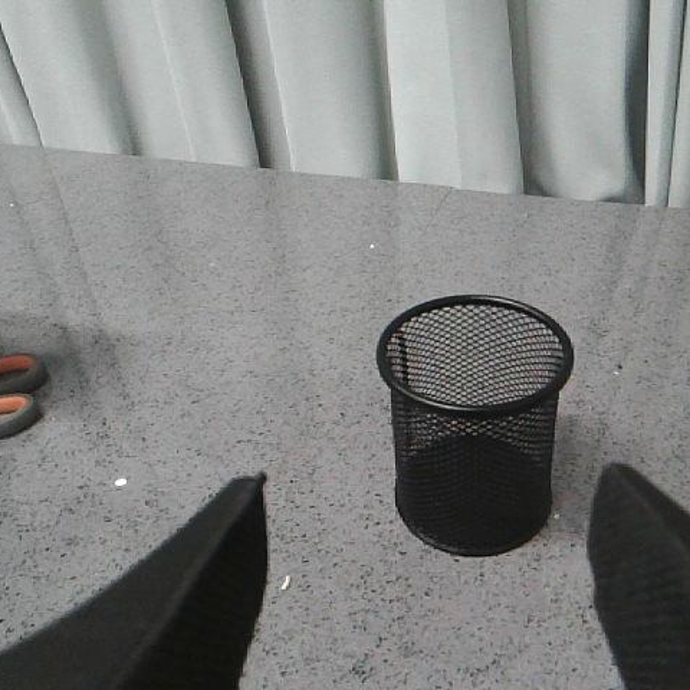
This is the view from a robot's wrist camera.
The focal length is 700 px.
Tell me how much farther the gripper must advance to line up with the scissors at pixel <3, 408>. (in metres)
0.289 m.
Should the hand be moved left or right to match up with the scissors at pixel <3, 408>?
Left.
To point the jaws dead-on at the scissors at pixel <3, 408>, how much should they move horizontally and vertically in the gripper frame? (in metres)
Left by 0.255 m, then down by 0.124 m.
